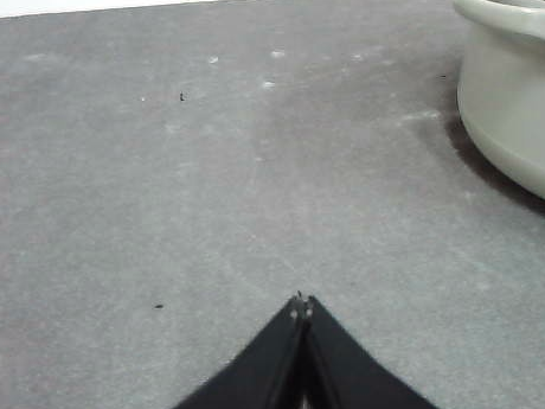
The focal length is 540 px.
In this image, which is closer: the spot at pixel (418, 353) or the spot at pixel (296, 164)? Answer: The spot at pixel (418, 353)
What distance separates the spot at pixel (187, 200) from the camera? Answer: Roughly 350 millimetres
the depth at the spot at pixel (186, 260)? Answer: Roughly 306 millimetres
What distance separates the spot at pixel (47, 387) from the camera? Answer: Roughly 247 millimetres
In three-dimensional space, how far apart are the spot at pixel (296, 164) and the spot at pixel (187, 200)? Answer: Roughly 81 millimetres
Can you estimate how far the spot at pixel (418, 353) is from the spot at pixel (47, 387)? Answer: Roughly 167 millimetres
